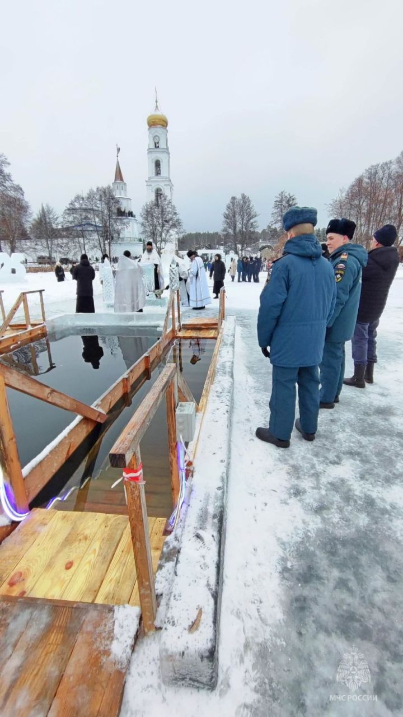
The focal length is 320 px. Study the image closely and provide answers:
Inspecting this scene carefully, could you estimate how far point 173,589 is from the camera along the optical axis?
140 cm

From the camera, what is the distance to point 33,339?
825 centimetres

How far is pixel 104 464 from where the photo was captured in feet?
11.5

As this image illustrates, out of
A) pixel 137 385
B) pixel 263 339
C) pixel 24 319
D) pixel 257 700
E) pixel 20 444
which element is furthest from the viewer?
pixel 24 319

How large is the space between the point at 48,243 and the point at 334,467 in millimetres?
59496

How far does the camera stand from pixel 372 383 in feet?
13.0

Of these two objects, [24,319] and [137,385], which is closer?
[137,385]

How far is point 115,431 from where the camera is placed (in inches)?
165

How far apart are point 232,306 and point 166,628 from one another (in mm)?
10084

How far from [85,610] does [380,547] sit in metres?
1.55

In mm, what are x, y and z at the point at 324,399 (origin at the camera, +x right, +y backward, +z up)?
(1267, -3316, -416)

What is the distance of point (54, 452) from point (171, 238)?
132 ft

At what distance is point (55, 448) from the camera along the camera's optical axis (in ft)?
9.84

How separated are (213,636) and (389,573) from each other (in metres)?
0.98

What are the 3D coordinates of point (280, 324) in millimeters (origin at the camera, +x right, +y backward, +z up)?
(579, -2379, 249)

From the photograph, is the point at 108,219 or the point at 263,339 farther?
the point at 108,219

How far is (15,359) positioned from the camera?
687 cm

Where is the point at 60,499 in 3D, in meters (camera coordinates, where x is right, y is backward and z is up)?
(-1.26, -2.88, -1.25)

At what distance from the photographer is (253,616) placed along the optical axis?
1.44 meters

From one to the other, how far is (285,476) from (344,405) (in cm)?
143

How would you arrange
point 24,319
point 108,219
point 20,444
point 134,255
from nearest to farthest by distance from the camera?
point 20,444 < point 24,319 < point 108,219 < point 134,255

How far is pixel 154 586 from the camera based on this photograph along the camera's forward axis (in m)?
1.33

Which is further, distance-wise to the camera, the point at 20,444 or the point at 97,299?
the point at 97,299
